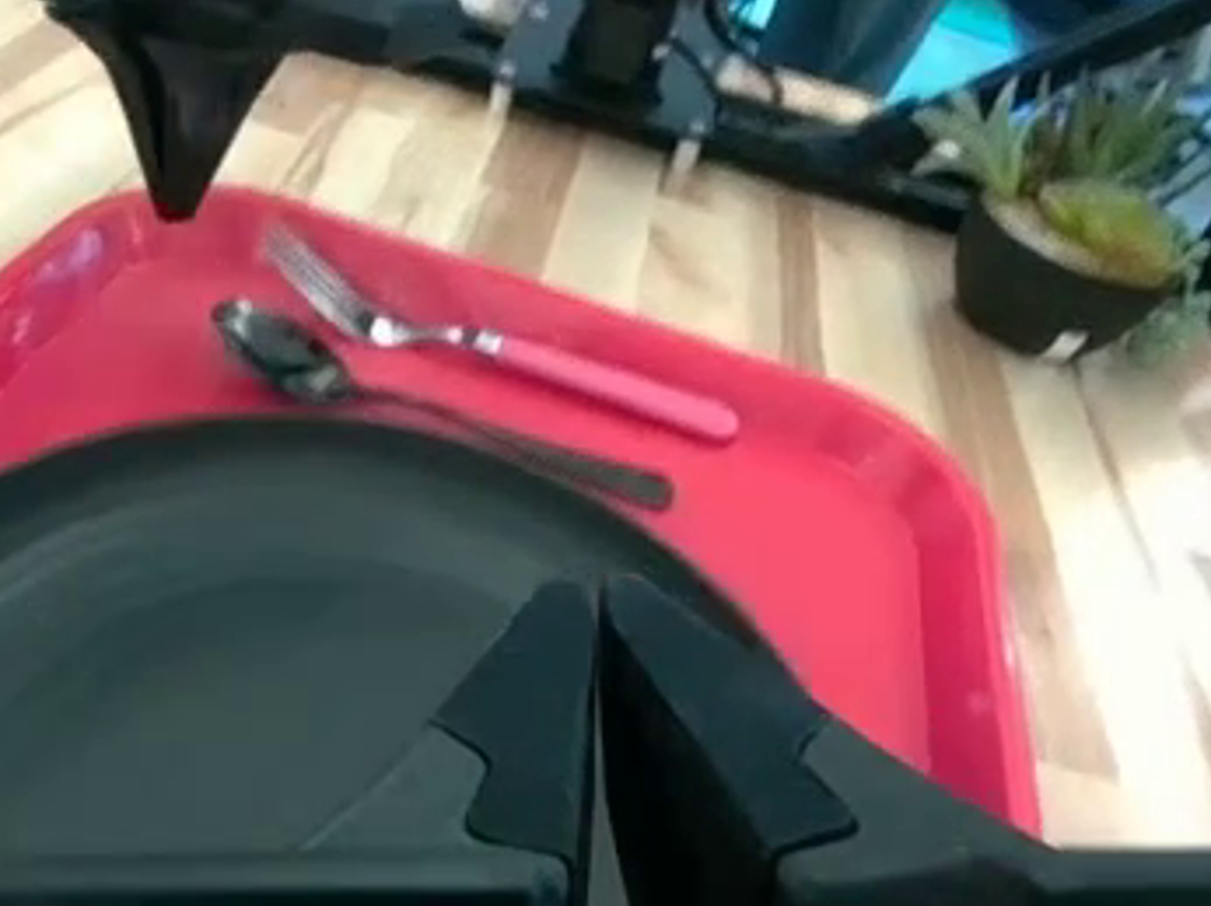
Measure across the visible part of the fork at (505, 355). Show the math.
True size ≈ 18.7 cm
Endpoints: (275, 264), (724, 443)
Size in pixels = √((724 − 275)² + (443 − 264)²) = 483 px
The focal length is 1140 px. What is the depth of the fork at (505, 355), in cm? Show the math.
Distance = focal length × true size / size in pixels = 1140 × 18.7 / 483 = 44.1 cm
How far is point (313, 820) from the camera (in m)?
0.270
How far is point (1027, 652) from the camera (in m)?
0.383
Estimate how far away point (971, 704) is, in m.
0.324
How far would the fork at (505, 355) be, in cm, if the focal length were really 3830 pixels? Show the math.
Distance = focal length × true size / size in pixels = 3830 × 18.7 / 483 = 148.3 cm
